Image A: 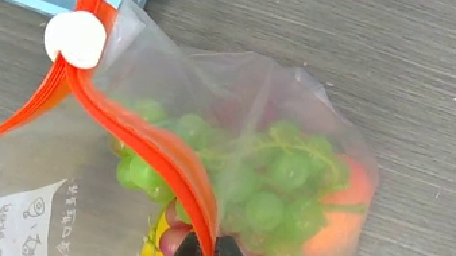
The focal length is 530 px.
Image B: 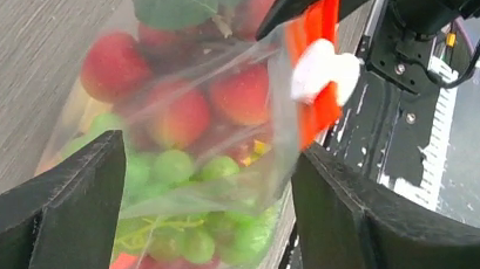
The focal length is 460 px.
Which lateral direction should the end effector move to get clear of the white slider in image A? right
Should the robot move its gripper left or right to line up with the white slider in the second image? right
